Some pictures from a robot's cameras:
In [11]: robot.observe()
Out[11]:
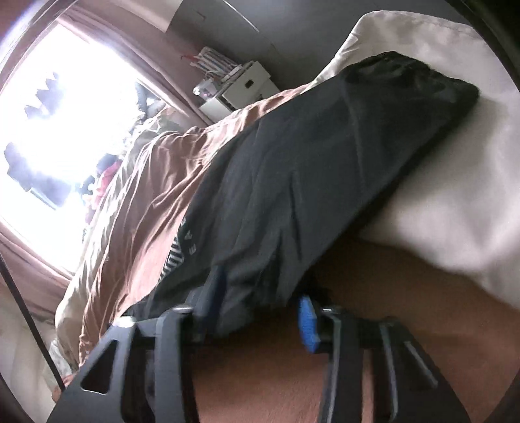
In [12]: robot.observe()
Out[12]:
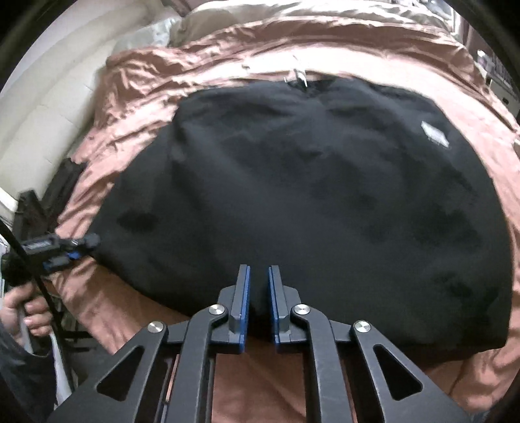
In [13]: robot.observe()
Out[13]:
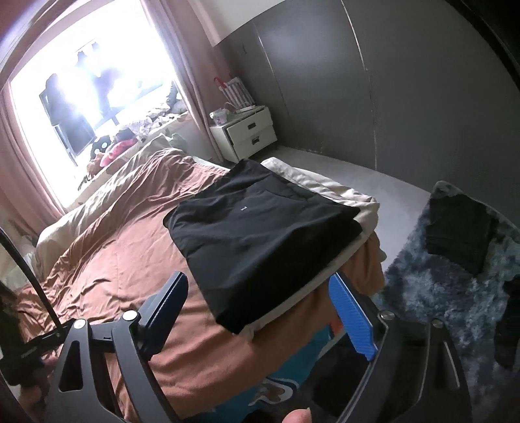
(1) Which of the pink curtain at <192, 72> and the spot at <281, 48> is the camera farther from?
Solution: The pink curtain at <192, 72>.
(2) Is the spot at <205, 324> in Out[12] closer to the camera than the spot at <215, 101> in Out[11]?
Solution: Yep.
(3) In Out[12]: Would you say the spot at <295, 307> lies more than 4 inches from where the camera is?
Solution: Nope.
